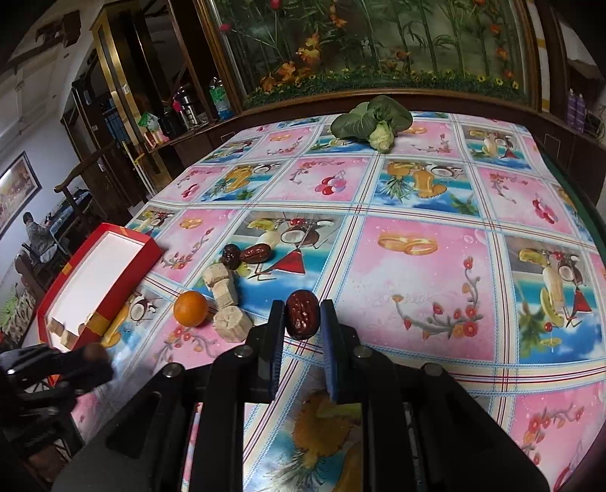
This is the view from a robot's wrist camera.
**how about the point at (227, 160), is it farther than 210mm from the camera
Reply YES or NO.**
YES

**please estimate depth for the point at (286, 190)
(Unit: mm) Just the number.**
306

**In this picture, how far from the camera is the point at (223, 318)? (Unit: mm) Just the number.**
163

